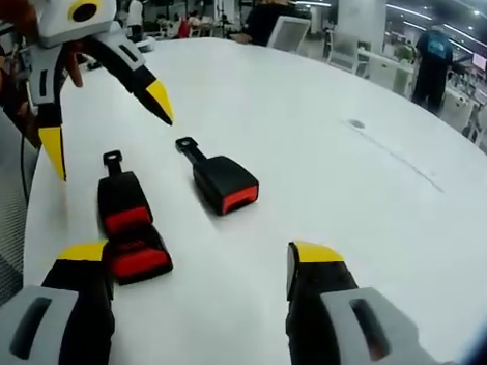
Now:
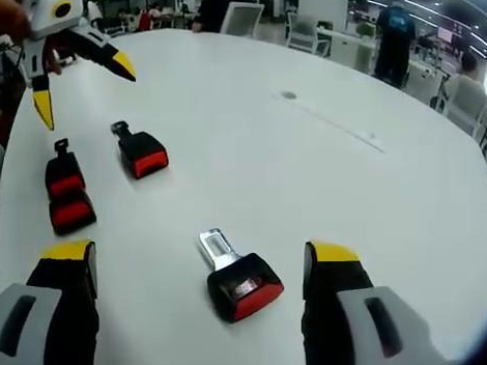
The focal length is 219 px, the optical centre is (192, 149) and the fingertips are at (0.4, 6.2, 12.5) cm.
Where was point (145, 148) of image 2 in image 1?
[235, 180]
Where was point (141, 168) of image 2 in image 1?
[229, 204]
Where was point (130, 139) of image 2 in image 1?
[207, 164]
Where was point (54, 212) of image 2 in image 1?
[114, 256]
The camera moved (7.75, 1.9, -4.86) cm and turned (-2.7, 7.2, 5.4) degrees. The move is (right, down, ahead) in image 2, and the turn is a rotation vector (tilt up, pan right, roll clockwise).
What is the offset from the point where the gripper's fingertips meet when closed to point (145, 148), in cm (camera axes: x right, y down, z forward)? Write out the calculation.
In image 1: (235, 180)
Lens distortion: small
Corrected for the turn = (235, 180) rotated by (2.7, -7.2, -5.4) degrees = (209, 166)
Parallax in x = 209 - 145 = 64 px
Pixels from centre = 209 - 192 = 17 px
Depth = (focal length · move right - pixels from centre · move ahead) / parallax = (219 · 7.75 - 17 · (-4.86)) / 64 = (1697.25 - (-82.62)) / 64 = 1779.87 / 64 = 27.8 cm
Right of the camera = (x - centre x) · depth / focal length = (145 - 192) · 27.8 / 219 = -6.0 cm
Down from the camera = (y - centre y) · depth / focal length = (148 - 149) · 27.8 / 219 = -0.1 cm
From the fingertips = (right, down, depth) - fingertips = (-6.0, -0.1, 27.8) - (0.4, 6.2, 12.5) = (-6.4, -6.3, 15.3) cm
If I closed now, would that point be between the fingertips? no
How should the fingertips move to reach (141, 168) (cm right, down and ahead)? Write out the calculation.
In image 1: (229, 204)
Lens distortion: small
Corrected for the turn = (229, 204) rotated by (2.7, -7.2, -5.4) degrees = (205, 190)
Parallax in x = 205 - 141 = 64 px
Pixels from centre = 205 - 192 = 13 px
Depth = (focal length · move right - pixels from centre · move ahead) / parallax = (219 · 7.75 - 13 · (-4.86)) / 64 = (1697.25 - (-63.18)) / 64 = 1760.43 / 64 = 27.5 cm
Right of the camera = (x - centre x) · depth / focal length = (141 - 192) · 27.5 / 219 = -6.4 cm
Down from the camera = (y - centre y) · depth / focal length = (168 - 149) · 27.5 / 219 = 2.4 cm
From the fingertips = (right, down, depth) - fingertips = (-6.4, 2.4, 27.5) - (0.4, 6.2, 12.5) = (-6.8, -3.8, 15.0) cm
If I closed now, would that point be between the fingertips? no
